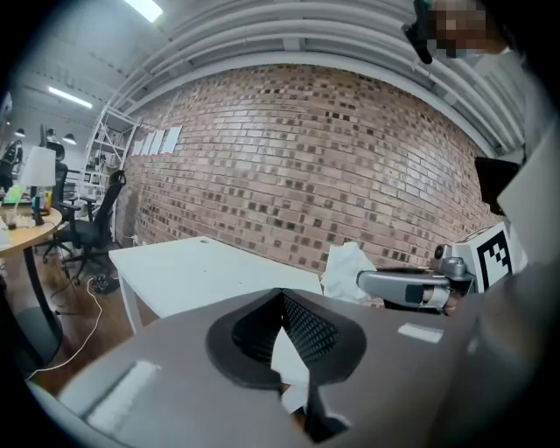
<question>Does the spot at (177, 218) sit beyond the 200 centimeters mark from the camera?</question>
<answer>nope</answer>
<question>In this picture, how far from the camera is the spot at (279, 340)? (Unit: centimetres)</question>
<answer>25.9</answer>
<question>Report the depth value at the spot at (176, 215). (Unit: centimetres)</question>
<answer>91.9</answer>
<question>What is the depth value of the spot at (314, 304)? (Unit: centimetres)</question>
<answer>7.9</answer>
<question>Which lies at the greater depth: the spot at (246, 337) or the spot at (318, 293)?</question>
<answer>spot at (318, 293)</answer>
